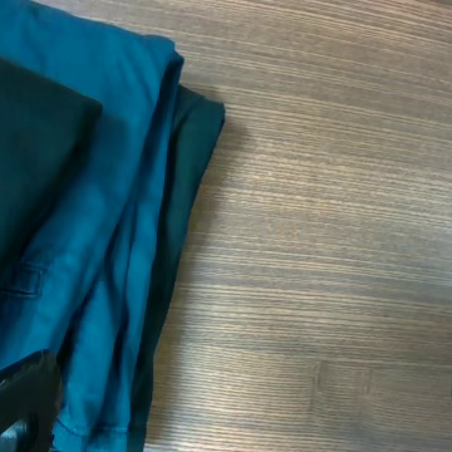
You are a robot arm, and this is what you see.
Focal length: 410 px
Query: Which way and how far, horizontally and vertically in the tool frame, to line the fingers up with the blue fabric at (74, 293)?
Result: left by 86 mm, then down by 39 mm
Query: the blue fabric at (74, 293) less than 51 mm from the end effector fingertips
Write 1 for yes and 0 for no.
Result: 0
